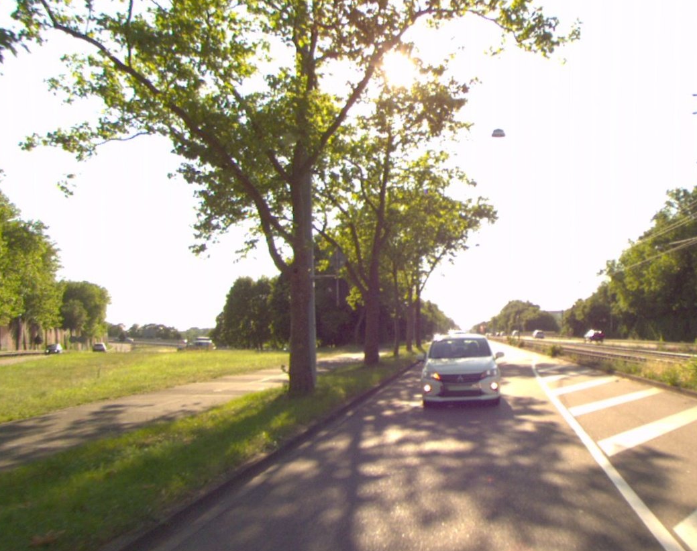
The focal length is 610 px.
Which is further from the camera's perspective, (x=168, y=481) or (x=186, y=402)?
(x=186, y=402)

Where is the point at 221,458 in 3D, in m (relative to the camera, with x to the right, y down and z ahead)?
(-1.47, 2.24, 7.68)

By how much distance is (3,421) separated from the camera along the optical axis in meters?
14.5

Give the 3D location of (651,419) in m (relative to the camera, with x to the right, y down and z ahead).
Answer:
(5.44, 2.54, 9.94)

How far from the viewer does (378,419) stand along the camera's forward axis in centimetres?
1188

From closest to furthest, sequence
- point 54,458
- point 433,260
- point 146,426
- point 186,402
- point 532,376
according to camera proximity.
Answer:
point 54,458 → point 146,426 → point 186,402 → point 532,376 → point 433,260

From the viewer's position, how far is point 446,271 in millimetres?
46977

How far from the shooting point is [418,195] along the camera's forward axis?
26.5m

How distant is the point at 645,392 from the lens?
13.8 metres

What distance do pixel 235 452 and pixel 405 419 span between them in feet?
14.8

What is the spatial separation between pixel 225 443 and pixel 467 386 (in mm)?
6114

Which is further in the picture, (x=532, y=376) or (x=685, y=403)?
(x=532, y=376)

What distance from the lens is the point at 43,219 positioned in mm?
74123

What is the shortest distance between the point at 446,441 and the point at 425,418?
2.33 m

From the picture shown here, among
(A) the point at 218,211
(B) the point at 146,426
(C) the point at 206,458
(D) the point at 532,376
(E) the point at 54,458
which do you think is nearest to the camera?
(C) the point at 206,458

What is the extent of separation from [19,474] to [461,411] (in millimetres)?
7634

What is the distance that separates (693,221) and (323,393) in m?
60.1

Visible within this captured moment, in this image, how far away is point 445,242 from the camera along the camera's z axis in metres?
43.8

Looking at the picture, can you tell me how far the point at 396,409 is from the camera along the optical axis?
1313 centimetres

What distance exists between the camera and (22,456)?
34.5 ft

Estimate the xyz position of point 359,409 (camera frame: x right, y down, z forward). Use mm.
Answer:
(368, 2999, 13607)

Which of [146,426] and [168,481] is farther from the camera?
[146,426]

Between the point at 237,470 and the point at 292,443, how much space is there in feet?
6.27
